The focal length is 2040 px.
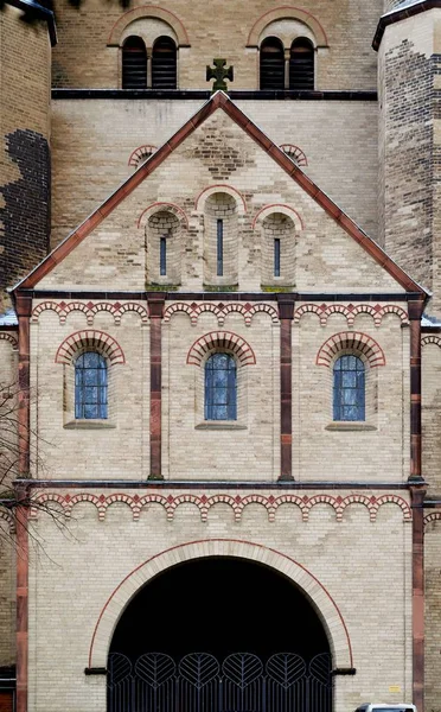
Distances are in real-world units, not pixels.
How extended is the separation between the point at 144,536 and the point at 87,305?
4.97m

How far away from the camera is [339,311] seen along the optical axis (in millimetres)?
42594

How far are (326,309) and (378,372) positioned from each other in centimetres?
170

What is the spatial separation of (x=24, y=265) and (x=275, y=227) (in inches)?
262

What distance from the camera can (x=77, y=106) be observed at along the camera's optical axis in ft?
167

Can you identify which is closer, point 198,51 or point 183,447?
point 183,447

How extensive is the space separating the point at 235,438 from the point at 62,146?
11702 mm

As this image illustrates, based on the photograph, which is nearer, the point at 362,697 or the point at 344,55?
the point at 362,697

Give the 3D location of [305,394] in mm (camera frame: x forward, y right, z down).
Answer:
(42438, 1764, 802)

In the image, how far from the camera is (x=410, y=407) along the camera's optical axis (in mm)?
42375

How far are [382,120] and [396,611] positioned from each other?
514 inches

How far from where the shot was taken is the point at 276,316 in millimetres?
42562

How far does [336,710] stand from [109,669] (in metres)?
4.86

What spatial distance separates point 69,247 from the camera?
4259cm

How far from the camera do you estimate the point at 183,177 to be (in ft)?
142

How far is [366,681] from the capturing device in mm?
41281

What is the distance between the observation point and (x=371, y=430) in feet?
139

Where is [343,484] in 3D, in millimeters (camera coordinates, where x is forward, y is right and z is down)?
(41812, 2517, 2638)

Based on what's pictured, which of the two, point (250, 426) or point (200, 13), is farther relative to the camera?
point (200, 13)

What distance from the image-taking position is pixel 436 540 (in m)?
43.8

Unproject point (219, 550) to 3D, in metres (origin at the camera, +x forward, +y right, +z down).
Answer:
(41.69, -0.01, 3.96)
